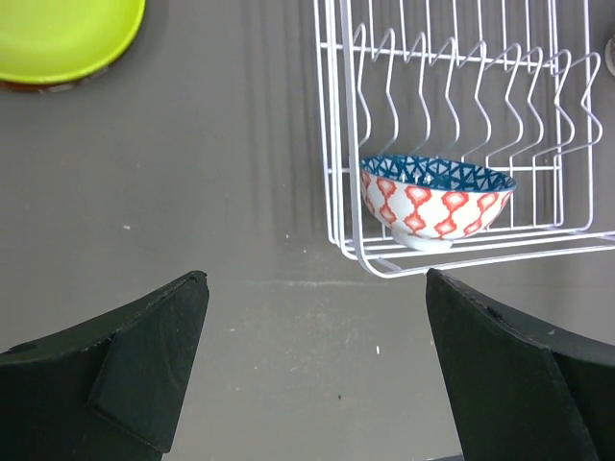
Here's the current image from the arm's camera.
Moving the red-patterned bowl at 434,202 away from the photo's centre by pulling: which side is the puller on, left or right?
Answer:
right
Suppose the image is cut down the middle and the two halves trade places. Would the part of the dish rack at 466,81 then sit in the right-hand half?
Answer:
no
To look directly at the dish rack at 466,81, should a person sharing the camera's viewpoint turn left or right?
Answer:
right
